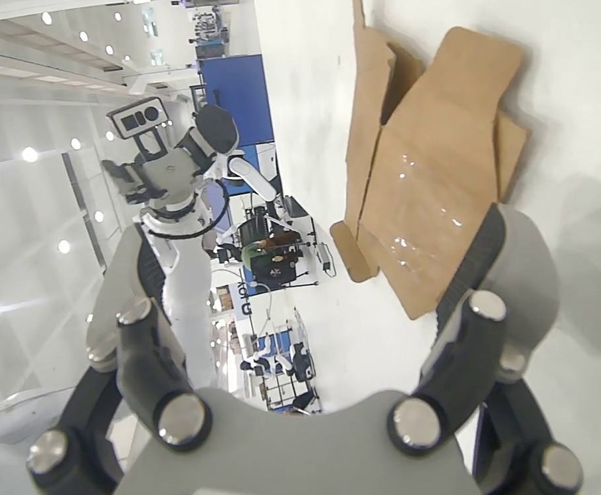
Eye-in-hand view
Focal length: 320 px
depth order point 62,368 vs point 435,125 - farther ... point 62,368
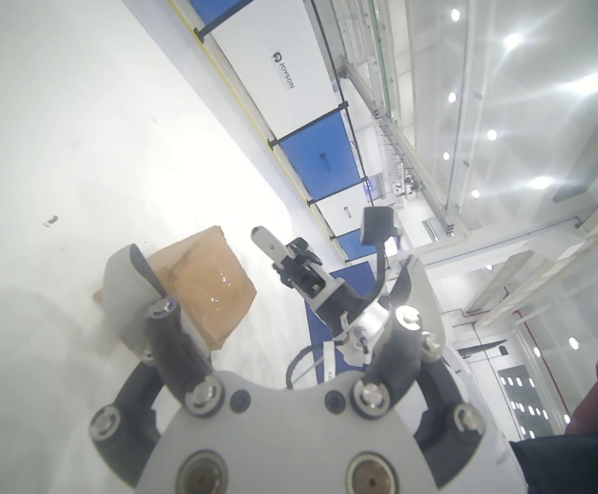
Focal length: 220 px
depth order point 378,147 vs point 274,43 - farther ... point 378,147
